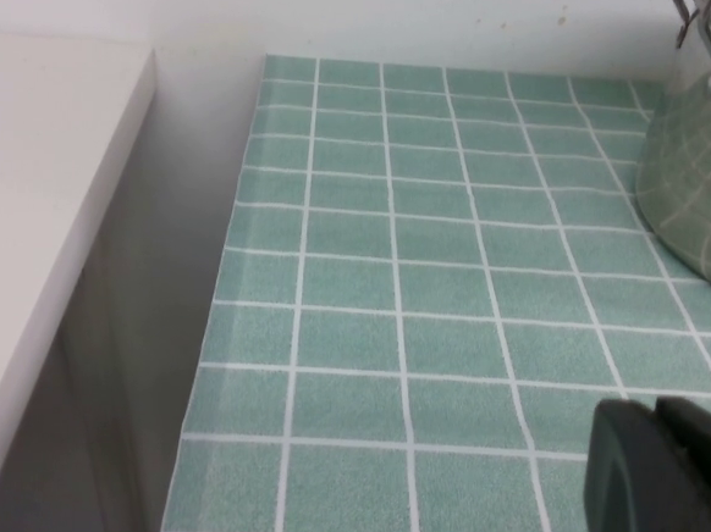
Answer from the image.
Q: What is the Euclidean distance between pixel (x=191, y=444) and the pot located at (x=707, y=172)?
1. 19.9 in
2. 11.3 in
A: 2. 11.3 in
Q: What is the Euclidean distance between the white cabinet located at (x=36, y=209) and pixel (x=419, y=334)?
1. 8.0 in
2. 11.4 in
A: 1. 8.0 in
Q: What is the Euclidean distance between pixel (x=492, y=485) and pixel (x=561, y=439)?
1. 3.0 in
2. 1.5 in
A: 2. 1.5 in
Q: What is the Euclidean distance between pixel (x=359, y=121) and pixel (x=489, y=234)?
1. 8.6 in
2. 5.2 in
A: 2. 5.2 in
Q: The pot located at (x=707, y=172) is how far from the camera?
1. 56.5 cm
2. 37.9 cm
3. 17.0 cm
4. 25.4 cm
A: 2. 37.9 cm
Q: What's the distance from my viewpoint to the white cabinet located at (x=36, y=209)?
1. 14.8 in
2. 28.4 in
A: 1. 14.8 in
